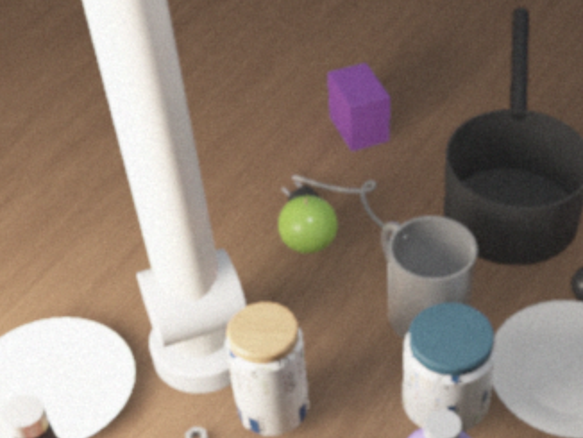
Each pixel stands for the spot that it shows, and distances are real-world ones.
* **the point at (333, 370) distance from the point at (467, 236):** 201 mm.
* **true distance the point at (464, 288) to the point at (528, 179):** 275 mm.
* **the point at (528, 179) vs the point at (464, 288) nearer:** The point at (464, 288).
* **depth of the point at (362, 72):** 1350 mm.
